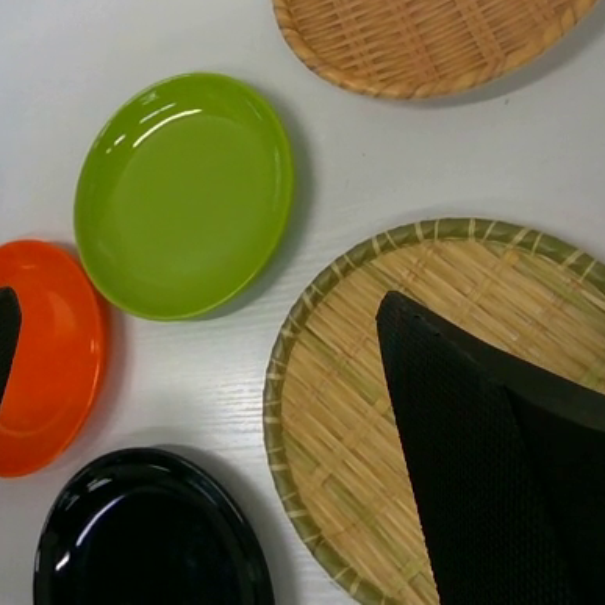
**Do the gripper's fingertips sit within 500 millimeters of the green plate at (183, 197), measured in a straight line? Yes or no?**
yes

**For moving the black plate at (141, 530) to the green plate at (183, 197), state the direction in the image: up or down.**
up

**Is the black plate at (141, 530) offset to the left relative to the end effector? Yes or no?**
yes

